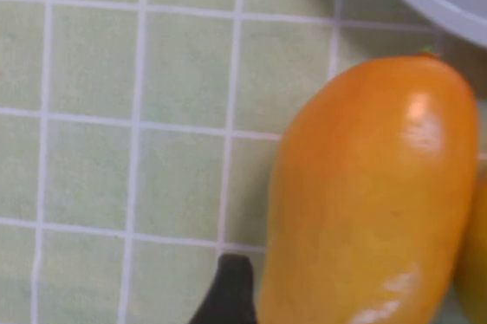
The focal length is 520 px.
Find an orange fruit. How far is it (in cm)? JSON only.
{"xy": [374, 213], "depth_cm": 15.7}
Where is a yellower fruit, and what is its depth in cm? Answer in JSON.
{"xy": [478, 256], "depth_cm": 16.8}
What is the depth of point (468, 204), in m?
0.166
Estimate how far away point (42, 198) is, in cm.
23.1
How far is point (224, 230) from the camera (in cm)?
22.1
